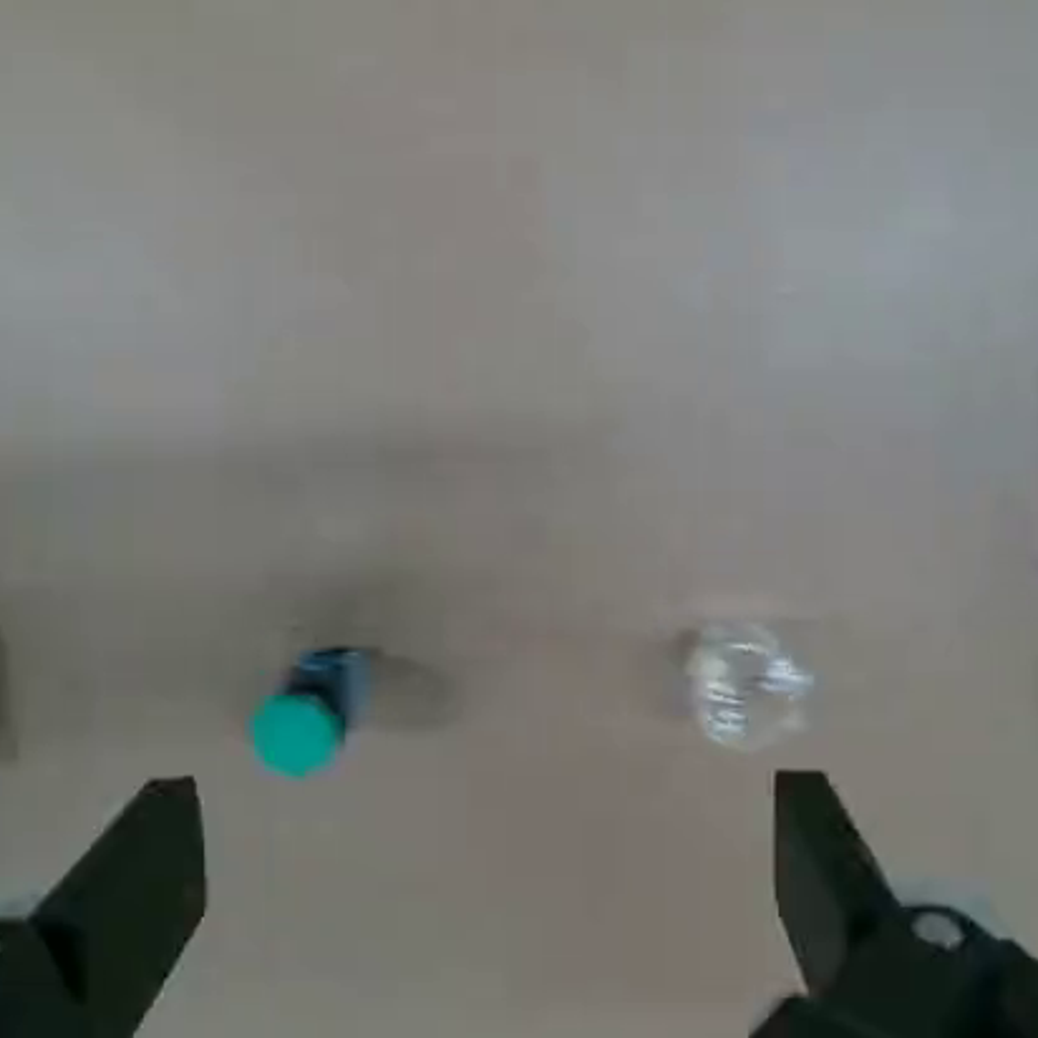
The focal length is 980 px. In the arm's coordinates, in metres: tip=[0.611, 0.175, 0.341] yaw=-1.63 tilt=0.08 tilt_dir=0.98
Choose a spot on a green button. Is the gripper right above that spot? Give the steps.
Green button: pixel (301, 721)
Spot straight below the gripper: (582, 495)
Offset right in the image ~ -0.123 m
Offset up in the image ~ -0.091 m
Image right, in the arm's axes = (cos(yaw), sin(yaw)) = (cos(-1.63), sin(-1.63)) = (-0.059, -0.998)
Image up, in the arm's axes = (-sin(yaw), cos(yaw)) = (0.998, -0.059)
Move = offset right * image right + offset up * image up = -0.123 * (-0.059, -0.998) + (-0.091) * (0.998, -0.059) = (-0.084, 0.128) m
New position = tip + move = (0.611, 0.175) + (-0.084, 0.128) = (0.527, 0.303) m
Distance to move = sqrt((-0.084)**2 + 0.128**2) = 0.153 m
Lined up (within 0.02 m)? 0.153 >= 0.02, so no
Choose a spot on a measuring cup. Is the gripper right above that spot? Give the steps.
Measuring cup: pixel (744, 681)
Spot straight below the gripper: (582, 495)
Offset right in the image ~ 0.081 m
Offset up in the image ~ -0.096 m
Image right, in the arm's axes = (cos(yaw), sin(yaw)) = (cos(-1.63), sin(-1.63)) = (-0.059, -0.998)
Image up, in the arm's axes = (-sin(yaw), cos(yaw)) = (0.998, -0.059)
Move = offset right * image right + offset up * image up = 0.081 * (-0.059, -0.998) + (-0.096) * (0.998, -0.059) = (-0.101, -0.075) m
New position = tip + move = (0.611, 0.175) + (-0.101, -0.075) = (0.510, 0.100) m
Distance to move = sqrt((-0.101)**2 + (-0.075)**2) = 0.126 m
Lined up (within 0.02 m)? 0.126 >= 0.02, so no
